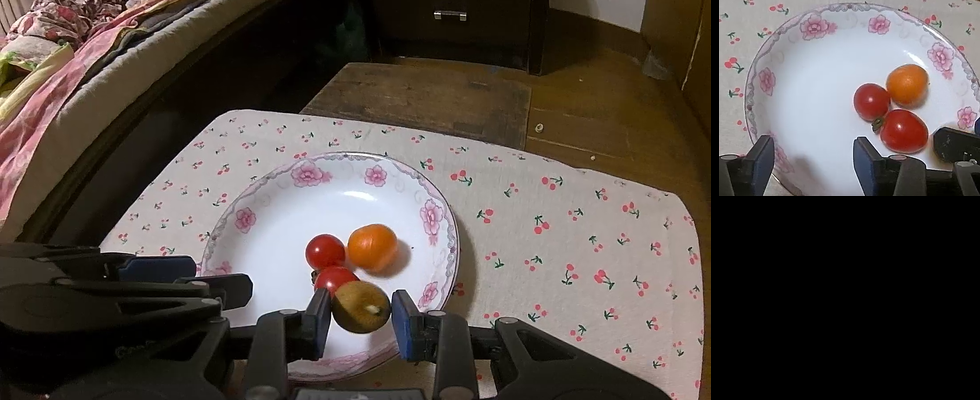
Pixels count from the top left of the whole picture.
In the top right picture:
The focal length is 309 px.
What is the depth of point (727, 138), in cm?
22.5
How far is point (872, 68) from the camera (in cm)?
26.5
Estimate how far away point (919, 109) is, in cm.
24.6
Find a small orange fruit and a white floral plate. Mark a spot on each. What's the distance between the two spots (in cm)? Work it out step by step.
Small orange fruit: at (907, 84), depth ≈ 22.4 cm
White floral plate: at (812, 58), depth ≈ 26.1 cm
Gap across the image ≈ 7.5 cm
Depth gap = 26.1 - 22.4 = 3.7 cm
Straight-line distance = sqrt(gap across the image^2 + depth gap^2) = sqrt(7.5^2 + 3.7^2) = 8.4 cm
